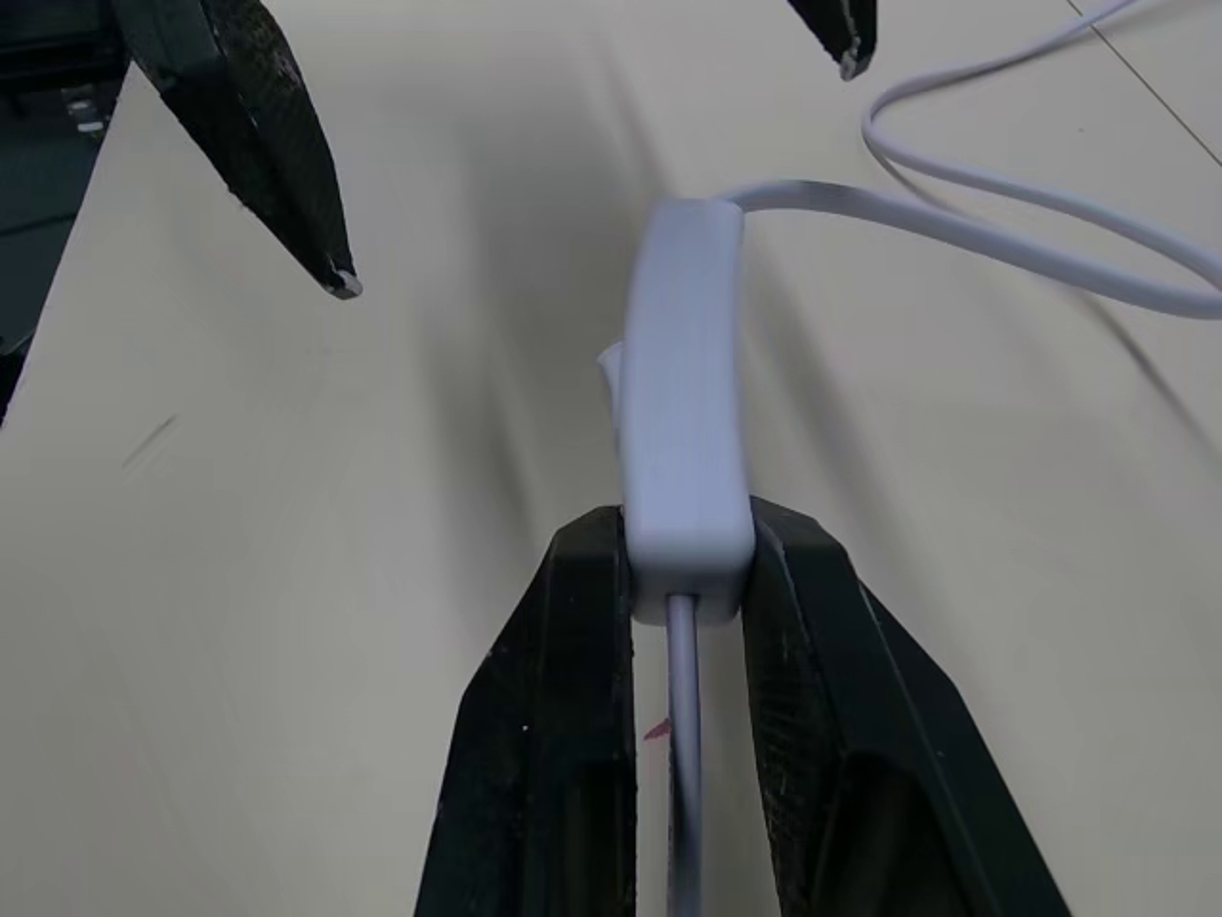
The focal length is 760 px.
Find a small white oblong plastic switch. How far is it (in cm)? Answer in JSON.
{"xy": [690, 530], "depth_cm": 8.0}
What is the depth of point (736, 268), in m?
0.10
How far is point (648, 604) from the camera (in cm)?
8.5
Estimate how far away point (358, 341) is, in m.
0.21
